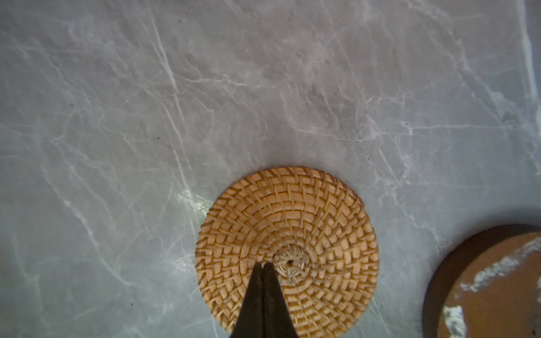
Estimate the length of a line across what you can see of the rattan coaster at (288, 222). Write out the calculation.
True span ≈ 10.6 cm
Edge pixels: (196, 244), (379, 258)
Span in pixels = √((379 - 196)² + (258 - 244)²) = 184 px
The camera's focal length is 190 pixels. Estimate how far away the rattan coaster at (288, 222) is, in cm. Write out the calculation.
Depth = focal length · true span / span in pixels = 190 · 10.6 / 184 = 10.9 cm
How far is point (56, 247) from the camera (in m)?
0.116
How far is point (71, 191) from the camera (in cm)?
11.3
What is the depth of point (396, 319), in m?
0.118
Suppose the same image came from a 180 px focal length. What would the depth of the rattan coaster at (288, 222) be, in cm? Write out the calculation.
Depth = focal length · true span / span in pixels = 180 · 10.6 / 184 = 10.4 cm
